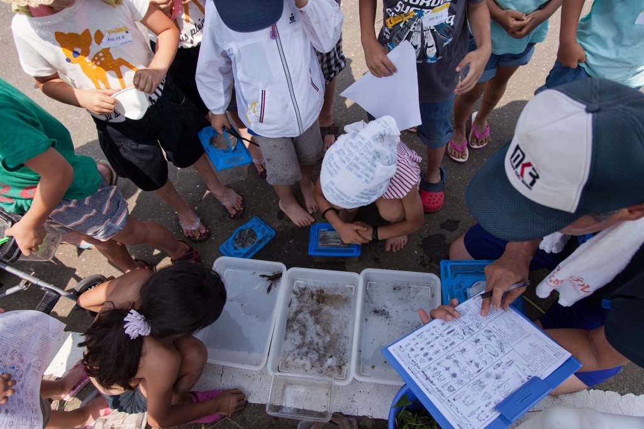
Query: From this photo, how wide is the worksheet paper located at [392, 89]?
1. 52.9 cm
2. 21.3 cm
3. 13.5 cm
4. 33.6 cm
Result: 2
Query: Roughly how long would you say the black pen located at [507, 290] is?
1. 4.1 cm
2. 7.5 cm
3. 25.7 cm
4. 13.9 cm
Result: 4
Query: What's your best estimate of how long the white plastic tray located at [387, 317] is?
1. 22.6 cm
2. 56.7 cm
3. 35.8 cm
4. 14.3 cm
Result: 3
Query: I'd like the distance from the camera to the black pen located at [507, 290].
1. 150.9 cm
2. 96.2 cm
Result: 2
